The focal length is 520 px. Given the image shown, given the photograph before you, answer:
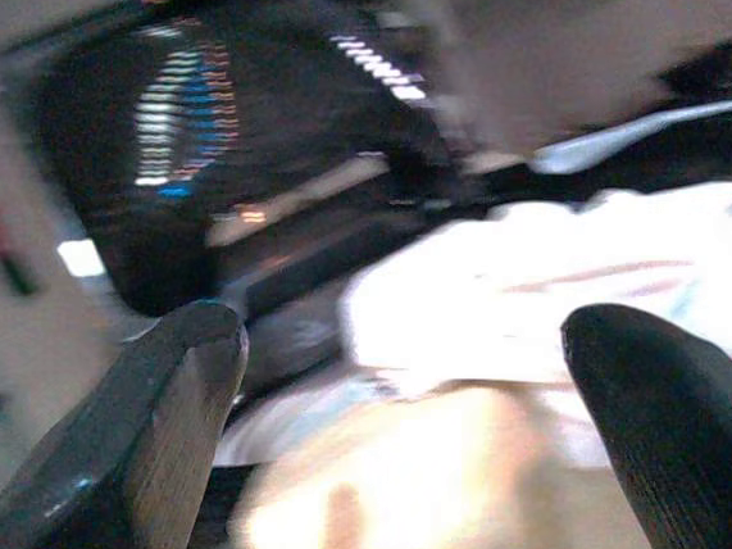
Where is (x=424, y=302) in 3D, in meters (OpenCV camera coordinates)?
(0.033, 0.016, 0.290)

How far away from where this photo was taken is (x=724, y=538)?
62 millimetres

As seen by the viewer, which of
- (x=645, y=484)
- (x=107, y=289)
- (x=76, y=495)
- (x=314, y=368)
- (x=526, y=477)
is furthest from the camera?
(x=314, y=368)

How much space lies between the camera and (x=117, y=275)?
543 mm

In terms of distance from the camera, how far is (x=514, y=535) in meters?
0.225

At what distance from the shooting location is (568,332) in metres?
0.101

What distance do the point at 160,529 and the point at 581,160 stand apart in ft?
1.738

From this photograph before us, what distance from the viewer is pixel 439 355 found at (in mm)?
263

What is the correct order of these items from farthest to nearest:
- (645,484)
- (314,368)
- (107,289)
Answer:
(314,368) → (107,289) → (645,484)

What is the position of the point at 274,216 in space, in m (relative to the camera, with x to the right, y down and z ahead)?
(-0.105, -0.067, 0.598)

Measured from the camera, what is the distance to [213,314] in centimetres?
9.3

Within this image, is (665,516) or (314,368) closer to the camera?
(665,516)

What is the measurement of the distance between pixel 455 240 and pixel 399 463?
0.143 m

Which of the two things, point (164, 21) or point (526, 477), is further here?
point (164, 21)

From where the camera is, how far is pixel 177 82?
585mm

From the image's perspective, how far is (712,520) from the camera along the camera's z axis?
6.4cm

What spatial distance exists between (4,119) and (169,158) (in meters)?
0.187

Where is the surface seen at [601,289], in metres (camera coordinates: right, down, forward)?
(0.105, 0.007, 0.231)

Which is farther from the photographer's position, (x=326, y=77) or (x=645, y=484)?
(x=326, y=77)

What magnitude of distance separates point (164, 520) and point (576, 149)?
0.537 meters

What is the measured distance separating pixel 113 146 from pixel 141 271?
13.9 cm

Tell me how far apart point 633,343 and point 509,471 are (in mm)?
167

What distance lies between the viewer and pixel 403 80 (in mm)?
637
